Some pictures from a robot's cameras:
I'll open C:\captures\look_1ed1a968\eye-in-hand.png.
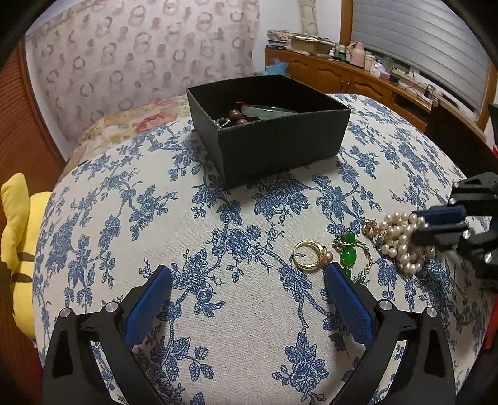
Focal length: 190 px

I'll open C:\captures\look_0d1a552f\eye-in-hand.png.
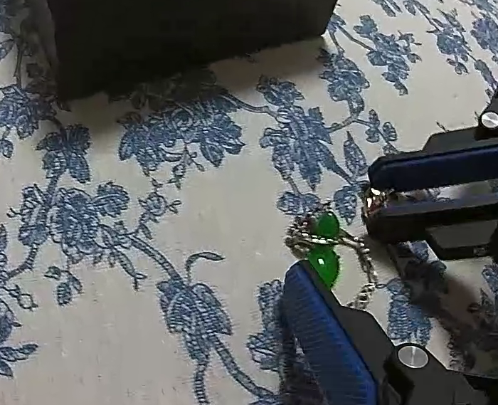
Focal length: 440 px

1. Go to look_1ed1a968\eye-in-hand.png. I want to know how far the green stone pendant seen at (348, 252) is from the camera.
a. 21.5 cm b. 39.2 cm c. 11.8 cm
c. 11.8 cm
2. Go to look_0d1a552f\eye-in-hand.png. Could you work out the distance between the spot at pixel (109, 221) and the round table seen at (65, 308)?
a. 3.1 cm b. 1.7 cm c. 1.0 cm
a. 3.1 cm
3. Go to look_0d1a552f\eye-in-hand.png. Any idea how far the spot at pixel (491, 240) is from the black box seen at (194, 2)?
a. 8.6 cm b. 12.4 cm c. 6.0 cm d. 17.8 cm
b. 12.4 cm
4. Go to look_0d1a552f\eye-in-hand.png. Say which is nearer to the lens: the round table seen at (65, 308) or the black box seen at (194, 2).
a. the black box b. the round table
b. the round table
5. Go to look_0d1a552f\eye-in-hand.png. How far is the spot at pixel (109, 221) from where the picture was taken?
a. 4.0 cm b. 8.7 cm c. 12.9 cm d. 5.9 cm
c. 12.9 cm
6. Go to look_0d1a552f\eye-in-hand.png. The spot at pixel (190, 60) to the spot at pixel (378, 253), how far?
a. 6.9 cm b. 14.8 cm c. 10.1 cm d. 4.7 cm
c. 10.1 cm
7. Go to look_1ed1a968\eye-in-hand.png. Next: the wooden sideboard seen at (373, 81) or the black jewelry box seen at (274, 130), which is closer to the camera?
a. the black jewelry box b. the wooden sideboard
a. the black jewelry box
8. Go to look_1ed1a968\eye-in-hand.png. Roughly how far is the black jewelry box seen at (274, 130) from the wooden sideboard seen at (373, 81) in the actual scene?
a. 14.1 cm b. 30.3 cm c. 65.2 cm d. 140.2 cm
d. 140.2 cm
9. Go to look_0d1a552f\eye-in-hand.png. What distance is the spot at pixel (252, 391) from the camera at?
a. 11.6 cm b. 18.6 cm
a. 11.6 cm
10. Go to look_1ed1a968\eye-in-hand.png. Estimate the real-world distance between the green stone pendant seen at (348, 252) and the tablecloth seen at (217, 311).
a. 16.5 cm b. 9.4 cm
b. 9.4 cm
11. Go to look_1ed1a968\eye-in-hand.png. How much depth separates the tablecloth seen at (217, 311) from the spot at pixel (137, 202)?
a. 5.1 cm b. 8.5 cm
a. 5.1 cm
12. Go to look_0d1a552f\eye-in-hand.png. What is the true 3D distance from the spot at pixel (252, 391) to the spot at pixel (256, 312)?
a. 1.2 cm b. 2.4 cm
b. 2.4 cm
